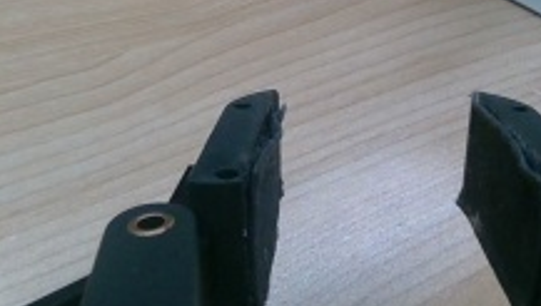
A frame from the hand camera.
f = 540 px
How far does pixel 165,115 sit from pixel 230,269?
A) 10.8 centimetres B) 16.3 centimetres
A
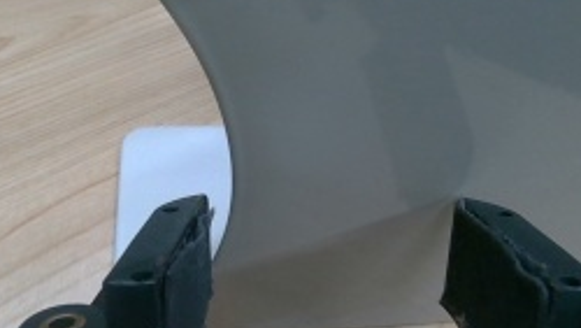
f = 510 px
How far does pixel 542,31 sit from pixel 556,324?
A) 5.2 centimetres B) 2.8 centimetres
A
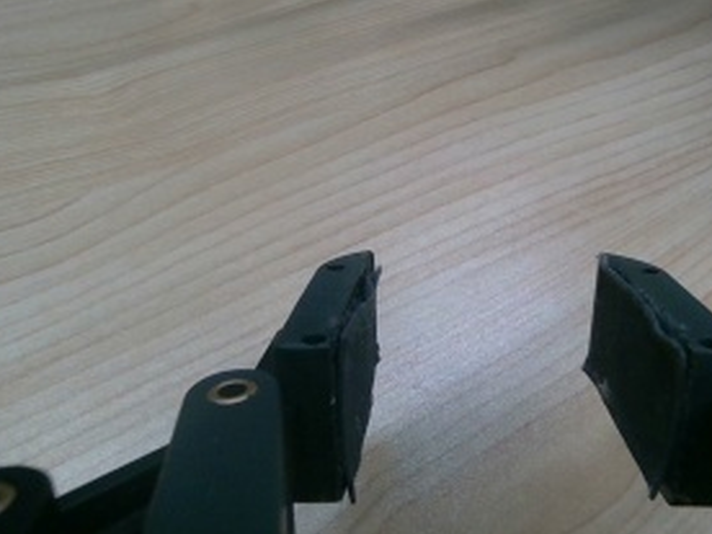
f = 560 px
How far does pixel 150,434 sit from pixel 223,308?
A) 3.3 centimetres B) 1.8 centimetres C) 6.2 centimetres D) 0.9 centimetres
A
